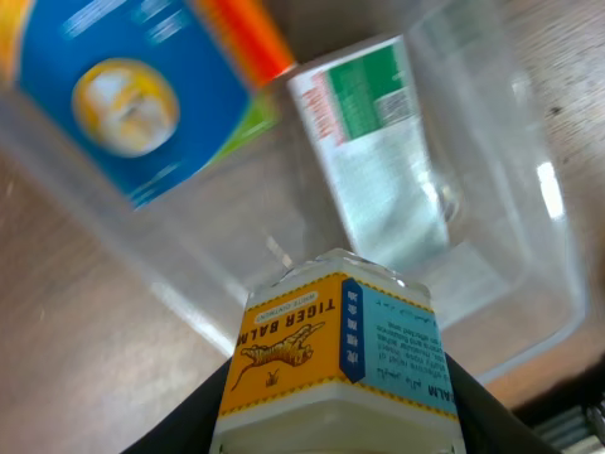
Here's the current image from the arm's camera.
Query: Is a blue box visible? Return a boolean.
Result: True
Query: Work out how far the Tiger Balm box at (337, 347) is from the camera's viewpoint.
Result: About 2.5 inches
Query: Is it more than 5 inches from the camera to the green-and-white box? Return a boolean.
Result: True
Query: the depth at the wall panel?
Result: I can't spot any wall panel.
